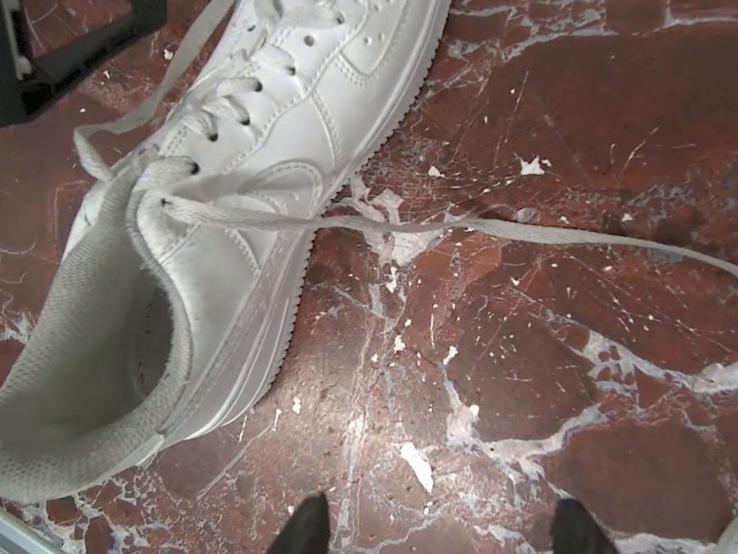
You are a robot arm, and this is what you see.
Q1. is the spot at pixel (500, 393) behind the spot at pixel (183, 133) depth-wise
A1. yep

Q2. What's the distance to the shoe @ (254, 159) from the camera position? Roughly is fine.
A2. 183 mm

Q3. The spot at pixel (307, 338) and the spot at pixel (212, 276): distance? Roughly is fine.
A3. 94 mm

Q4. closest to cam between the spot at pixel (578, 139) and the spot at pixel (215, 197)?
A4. the spot at pixel (215, 197)

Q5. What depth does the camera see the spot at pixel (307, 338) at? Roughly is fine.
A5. 269 mm

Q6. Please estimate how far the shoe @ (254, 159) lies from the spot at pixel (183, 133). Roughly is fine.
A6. 24 mm

